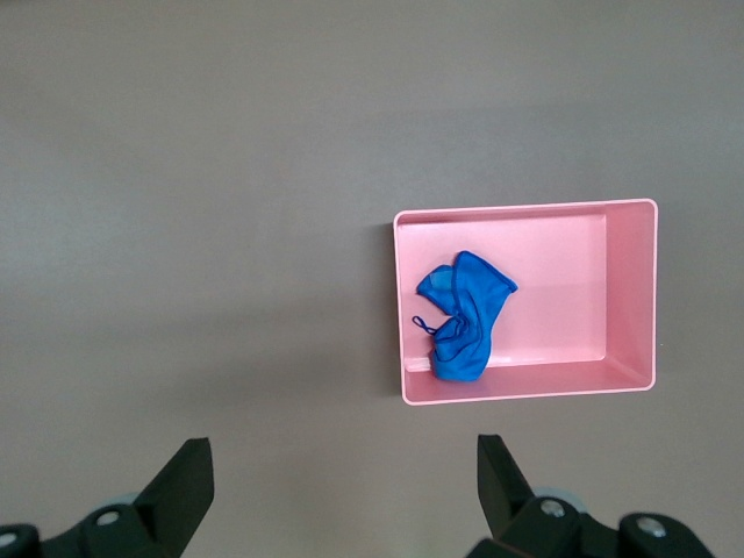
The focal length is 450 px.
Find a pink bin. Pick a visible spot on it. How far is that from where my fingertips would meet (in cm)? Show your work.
Where the fingertips would meet: pixel (345, 444), depth ≈ 16.4 cm
Pink bin: pixel (574, 334), depth ≈ 65.4 cm
Ahead = object depth - fingertip depth = 65.4 - 16.4 = 49.0 cm
Right of the fingertips ≈ 30.3 cm
Down from the fingertips ≈ 1.8 cm
Distance = sqrt(ahead^2 + right^2 + down^2) = sqrt(49.0^2 + 30.3^2 + 1.8^2) = 57.6 cm
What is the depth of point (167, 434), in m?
0.668
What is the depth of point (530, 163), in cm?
62.6
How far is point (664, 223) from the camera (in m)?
0.637
